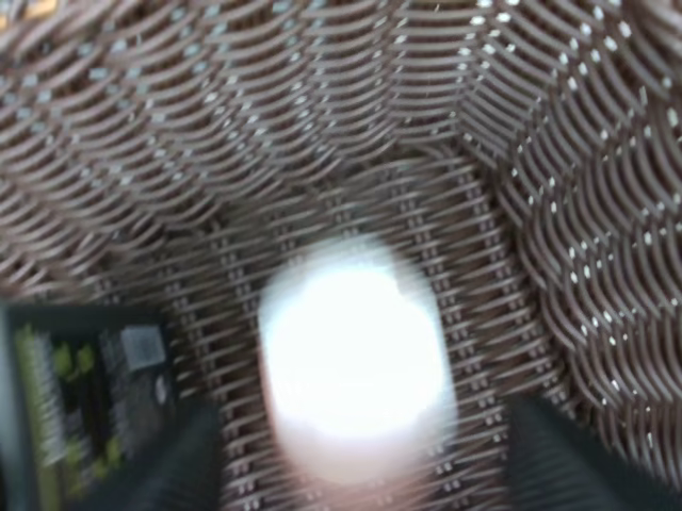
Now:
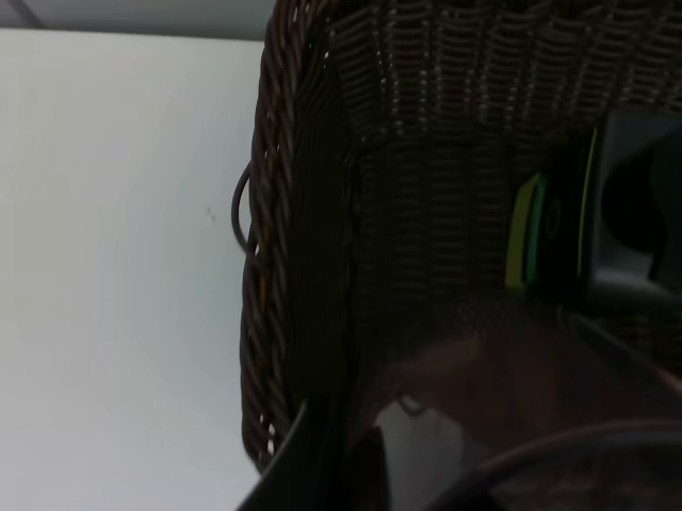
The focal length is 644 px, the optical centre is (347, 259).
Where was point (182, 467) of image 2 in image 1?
out of view
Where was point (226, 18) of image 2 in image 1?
out of view
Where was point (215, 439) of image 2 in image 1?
out of view
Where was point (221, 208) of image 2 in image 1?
out of view
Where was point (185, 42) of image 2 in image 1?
out of view
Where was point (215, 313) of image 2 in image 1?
out of view
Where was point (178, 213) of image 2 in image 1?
out of view
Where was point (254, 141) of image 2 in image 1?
out of view
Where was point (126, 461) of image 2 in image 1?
out of view
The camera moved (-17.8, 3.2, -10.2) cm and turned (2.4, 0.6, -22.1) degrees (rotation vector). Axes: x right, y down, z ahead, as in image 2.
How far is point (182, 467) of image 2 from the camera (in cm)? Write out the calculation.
Same point in image 1: out of view, so can't triangulate
Depth ≈ 29.5 cm
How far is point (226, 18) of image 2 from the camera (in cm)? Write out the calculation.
Same point in image 1: out of view, so can't triangulate
Depth ≈ 33.7 cm
